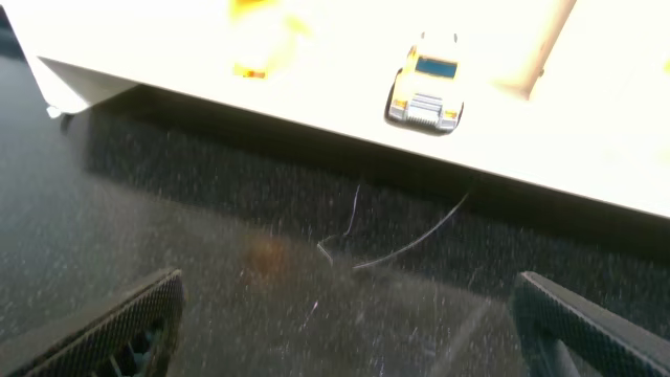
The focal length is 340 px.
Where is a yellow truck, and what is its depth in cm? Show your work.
Location: (426, 94)
Opposite edges: (399, 71), (458, 85)
Size in pixels = √((458 − 399)² + (85 − 71)²) = 61 px
True size ≈ 4.9 cm
Distance = focal length × true size ÷ size in pixels = 340 × 4.9 ÷ 61 = 27.3 cm
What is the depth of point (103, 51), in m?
0.353
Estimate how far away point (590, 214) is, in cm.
39.3
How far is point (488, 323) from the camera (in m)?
0.265
